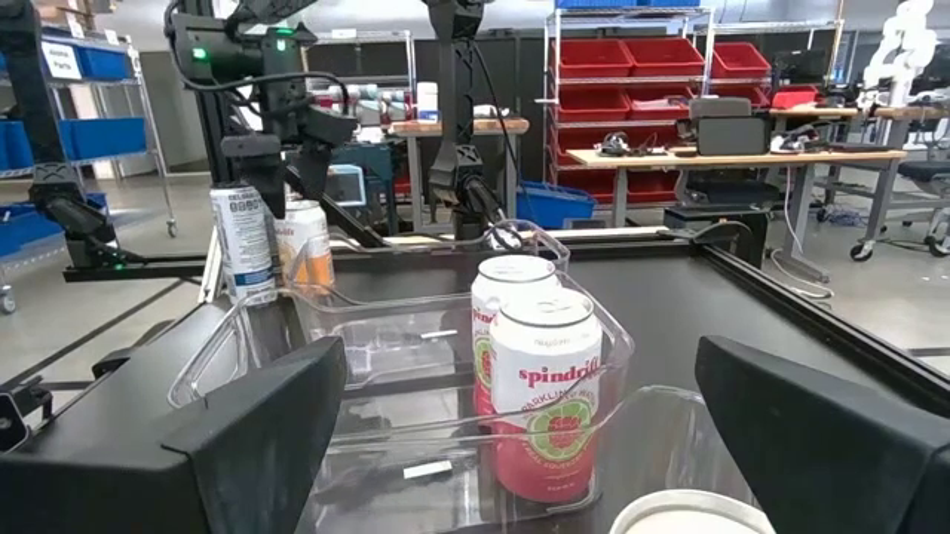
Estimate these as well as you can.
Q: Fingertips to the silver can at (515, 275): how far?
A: Measured from the fingertips, the silver can at (515, 275) is 9 in away.
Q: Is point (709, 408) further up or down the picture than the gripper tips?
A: In the picture, point (709, 408) appears further down.
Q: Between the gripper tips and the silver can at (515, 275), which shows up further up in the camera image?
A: The silver can at (515, 275) is further up in the camera image.
